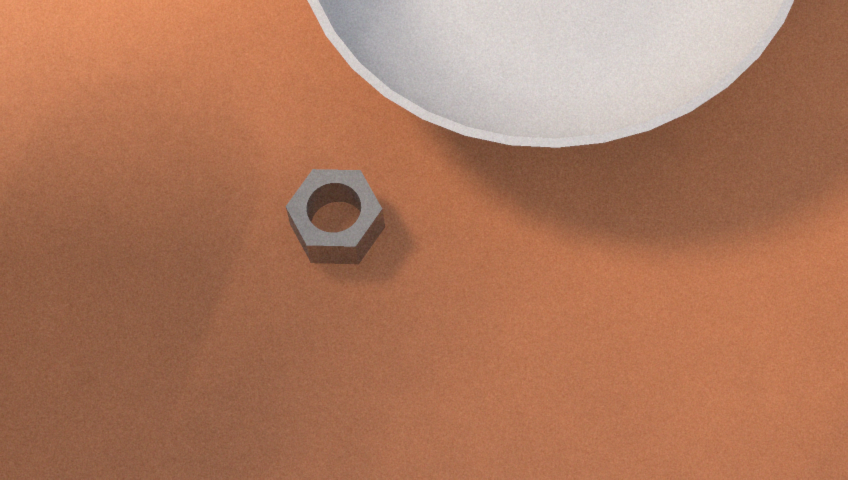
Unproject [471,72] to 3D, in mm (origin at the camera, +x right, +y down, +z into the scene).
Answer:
(15, -53, 812)

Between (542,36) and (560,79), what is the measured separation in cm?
1.7

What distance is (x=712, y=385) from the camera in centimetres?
77.0

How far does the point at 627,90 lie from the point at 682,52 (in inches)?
0.85

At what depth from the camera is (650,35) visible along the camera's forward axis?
815mm

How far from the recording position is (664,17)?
2.681 ft

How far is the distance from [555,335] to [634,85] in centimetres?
8.5

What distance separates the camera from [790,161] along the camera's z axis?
2.620 ft

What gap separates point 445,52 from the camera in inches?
32.10

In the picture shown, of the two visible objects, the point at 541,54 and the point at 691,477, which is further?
the point at 541,54

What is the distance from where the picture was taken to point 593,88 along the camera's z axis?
807mm

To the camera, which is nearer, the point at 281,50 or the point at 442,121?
the point at 442,121

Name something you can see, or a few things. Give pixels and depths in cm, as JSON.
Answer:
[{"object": "nut", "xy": [328, 192], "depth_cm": 79.5}]

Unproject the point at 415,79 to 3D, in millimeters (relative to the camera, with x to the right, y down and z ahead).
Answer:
(-3, -50, 798)

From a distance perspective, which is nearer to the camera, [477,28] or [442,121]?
[442,121]

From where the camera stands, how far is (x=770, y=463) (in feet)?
2.49

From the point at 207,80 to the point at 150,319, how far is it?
8.3 cm

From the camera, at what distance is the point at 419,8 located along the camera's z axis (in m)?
0.82
